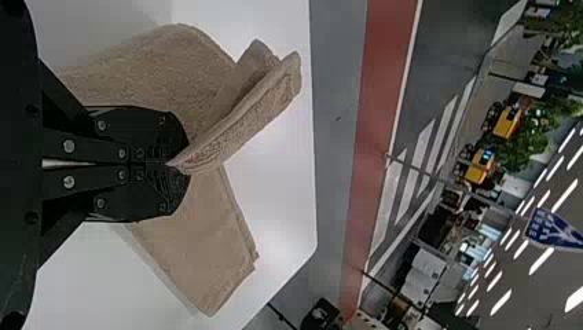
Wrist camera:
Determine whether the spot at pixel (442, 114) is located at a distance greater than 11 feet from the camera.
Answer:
Yep.
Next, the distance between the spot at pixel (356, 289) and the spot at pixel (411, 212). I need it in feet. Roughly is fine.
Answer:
Around 7 feet.
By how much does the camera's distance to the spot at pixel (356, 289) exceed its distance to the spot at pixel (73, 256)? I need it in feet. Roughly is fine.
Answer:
Around 18 feet.
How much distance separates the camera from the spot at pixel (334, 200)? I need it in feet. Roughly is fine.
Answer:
Around 10 feet.
